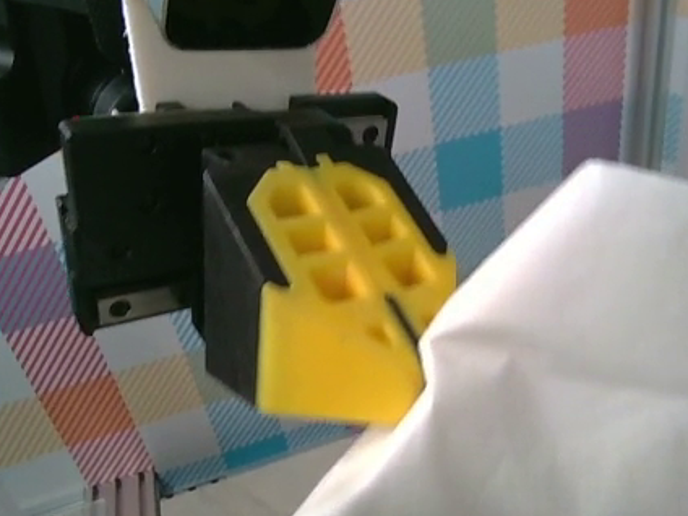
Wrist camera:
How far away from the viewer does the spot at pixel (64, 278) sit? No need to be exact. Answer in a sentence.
Measured from the camera, the spot at pixel (64, 278) is 70 cm away.
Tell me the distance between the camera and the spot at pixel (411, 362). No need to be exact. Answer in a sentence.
From the viewpoint of this photo, the spot at pixel (411, 362) is 13 cm away.
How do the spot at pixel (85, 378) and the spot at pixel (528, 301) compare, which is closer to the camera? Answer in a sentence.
Of the spot at pixel (85, 378) and the spot at pixel (528, 301), the camera is closer to the spot at pixel (528, 301).
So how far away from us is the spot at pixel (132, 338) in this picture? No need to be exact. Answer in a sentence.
From the look of it, the spot at pixel (132, 338) is 75 cm from the camera.
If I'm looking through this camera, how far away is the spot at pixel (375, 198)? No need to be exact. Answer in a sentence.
The spot at pixel (375, 198) has a depth from the camera of 16 cm.
